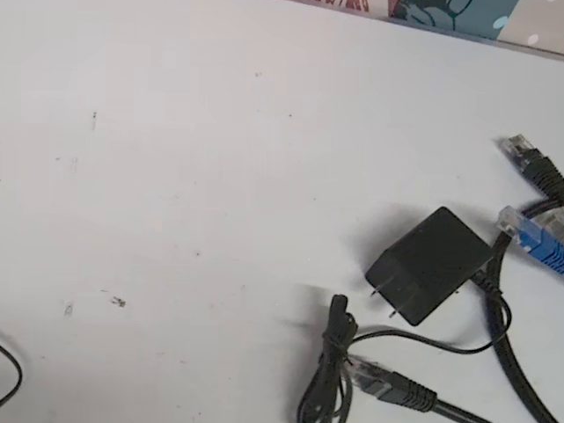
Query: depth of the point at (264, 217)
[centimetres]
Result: about 33 centimetres
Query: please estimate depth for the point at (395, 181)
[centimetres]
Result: about 38 centimetres
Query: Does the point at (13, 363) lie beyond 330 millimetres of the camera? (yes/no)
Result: no
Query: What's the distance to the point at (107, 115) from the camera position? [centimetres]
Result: about 34 centimetres
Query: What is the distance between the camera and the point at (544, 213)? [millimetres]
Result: about 404 millimetres
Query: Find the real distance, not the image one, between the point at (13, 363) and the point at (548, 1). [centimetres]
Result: about 48 centimetres
